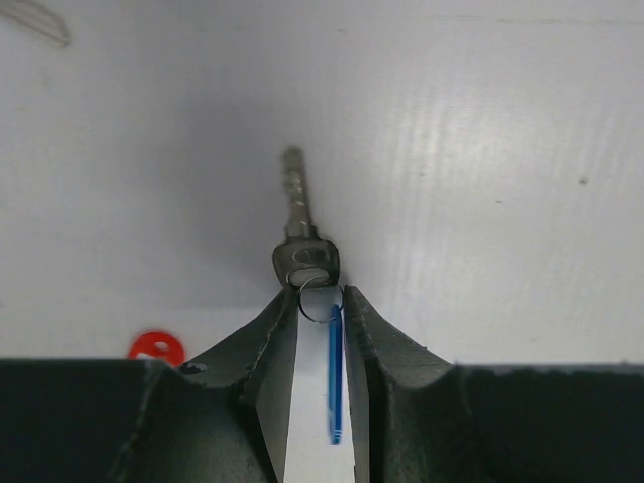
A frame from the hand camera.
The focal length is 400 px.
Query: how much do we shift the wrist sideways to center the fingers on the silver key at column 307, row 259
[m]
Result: Left: 0.006 meters.
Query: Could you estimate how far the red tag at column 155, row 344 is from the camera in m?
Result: 0.158 meters.
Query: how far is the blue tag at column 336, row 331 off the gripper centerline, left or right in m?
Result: Right: 0.006 meters.
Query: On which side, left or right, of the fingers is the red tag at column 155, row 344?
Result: Left.
